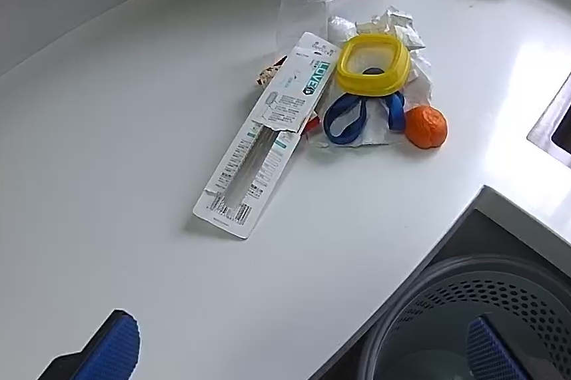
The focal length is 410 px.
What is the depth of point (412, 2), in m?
0.596
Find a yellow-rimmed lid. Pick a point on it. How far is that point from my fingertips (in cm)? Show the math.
Where the fingertips would meet: pixel (302, 306), depth ≈ 13.1 cm
Yellow-rimmed lid: pixel (368, 53), depth ≈ 38.9 cm
Forward = object depth - fingertip depth = 38.9 - 13.1 = 25.8 cm
Right of the fingertips ≈ 6.5 cm
Down from the fingertips ≈ -18.3 cm
Straight-line distance = √(forward² + right² + down²) = √(25.8² + 6.5² + (-18.3)²) = 32.3 cm
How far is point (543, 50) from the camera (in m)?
0.515
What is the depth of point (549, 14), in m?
0.592
